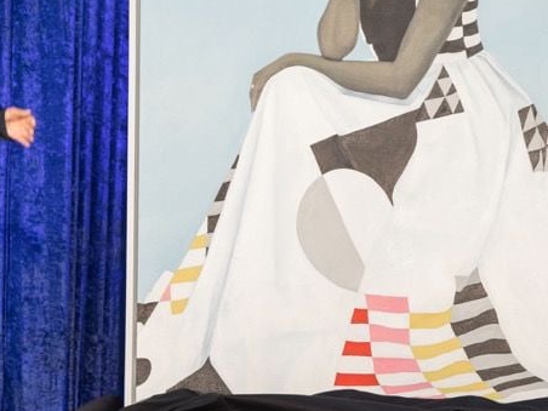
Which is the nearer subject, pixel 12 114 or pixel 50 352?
pixel 12 114

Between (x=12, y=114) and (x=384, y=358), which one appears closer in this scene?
(x=12, y=114)

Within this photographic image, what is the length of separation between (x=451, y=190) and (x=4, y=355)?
1.41 m

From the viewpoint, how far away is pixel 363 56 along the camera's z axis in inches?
153

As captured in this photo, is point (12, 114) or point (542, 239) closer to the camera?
point (12, 114)

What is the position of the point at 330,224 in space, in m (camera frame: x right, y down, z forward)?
(0.15, 0.05, 3.83)

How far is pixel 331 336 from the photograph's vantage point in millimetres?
3766

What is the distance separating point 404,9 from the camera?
3870 mm

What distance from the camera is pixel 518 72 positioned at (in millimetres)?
3779

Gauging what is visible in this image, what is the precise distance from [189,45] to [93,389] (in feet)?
3.40

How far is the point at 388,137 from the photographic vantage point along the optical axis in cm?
384

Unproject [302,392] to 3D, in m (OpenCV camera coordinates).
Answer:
(0.08, 0.49, 3.77)

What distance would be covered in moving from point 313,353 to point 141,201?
630 mm

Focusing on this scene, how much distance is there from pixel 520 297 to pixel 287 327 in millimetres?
619

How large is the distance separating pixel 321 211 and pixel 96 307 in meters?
0.79

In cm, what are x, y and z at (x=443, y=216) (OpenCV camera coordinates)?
(45, 3, 377)

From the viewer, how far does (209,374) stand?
3.81m

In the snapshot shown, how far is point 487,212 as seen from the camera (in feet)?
12.3

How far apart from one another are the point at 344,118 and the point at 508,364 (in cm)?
80

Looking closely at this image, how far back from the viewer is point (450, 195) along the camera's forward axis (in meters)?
3.78

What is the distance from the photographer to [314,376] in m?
3.76
